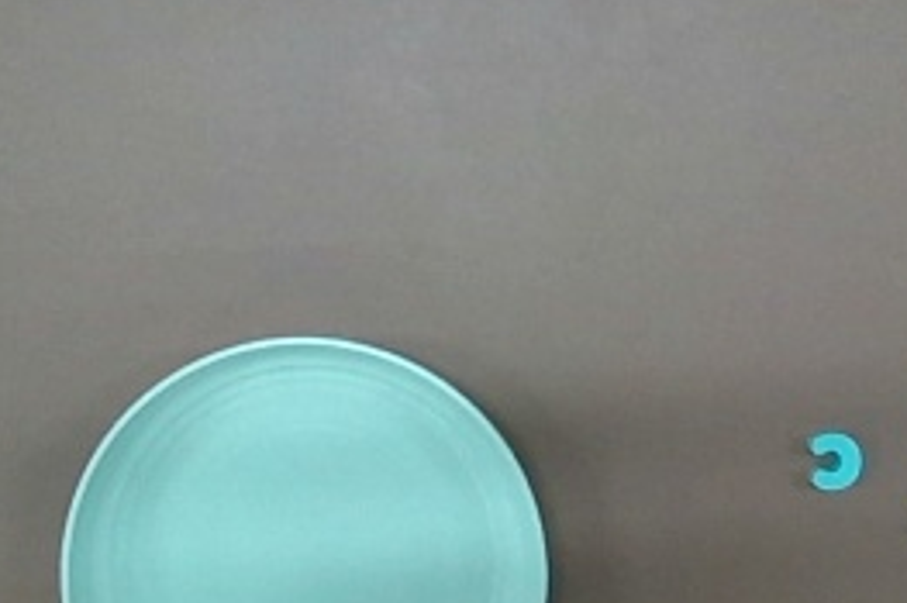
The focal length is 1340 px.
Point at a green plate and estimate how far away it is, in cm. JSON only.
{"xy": [301, 546], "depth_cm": 56.5}
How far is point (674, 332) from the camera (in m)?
0.569
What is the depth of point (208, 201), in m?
0.563
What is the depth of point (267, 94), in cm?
56.1
